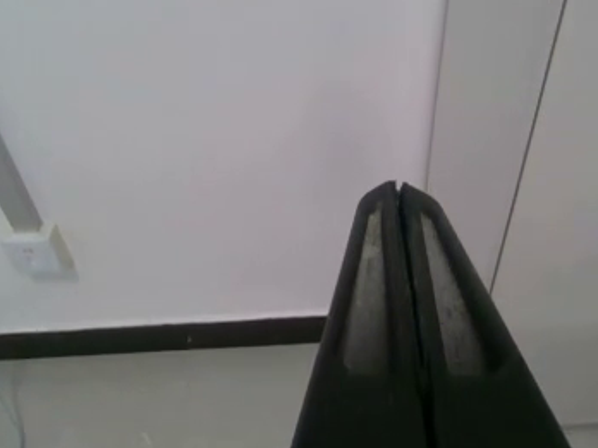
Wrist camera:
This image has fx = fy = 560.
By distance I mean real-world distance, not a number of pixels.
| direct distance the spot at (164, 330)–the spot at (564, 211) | 62.1 centimetres |
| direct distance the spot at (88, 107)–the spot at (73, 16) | 9.9 centimetres |
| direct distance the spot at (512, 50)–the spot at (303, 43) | 26.3 centimetres |
